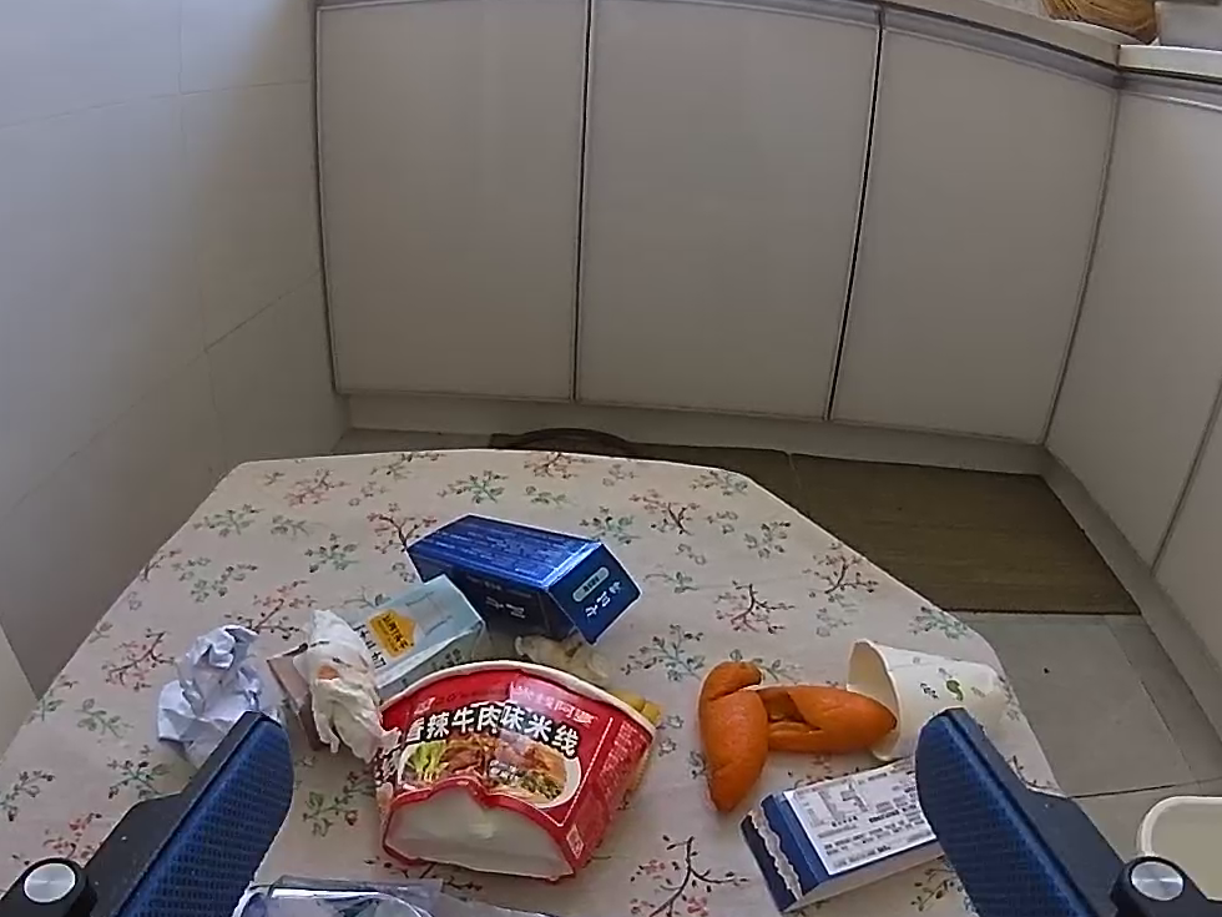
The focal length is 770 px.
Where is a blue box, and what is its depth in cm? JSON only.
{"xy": [535, 579], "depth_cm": 41.9}
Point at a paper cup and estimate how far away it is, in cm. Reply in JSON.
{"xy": [917, 681], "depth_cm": 38.9}
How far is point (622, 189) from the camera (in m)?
1.01
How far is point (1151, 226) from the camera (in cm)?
82.8
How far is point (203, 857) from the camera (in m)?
0.08
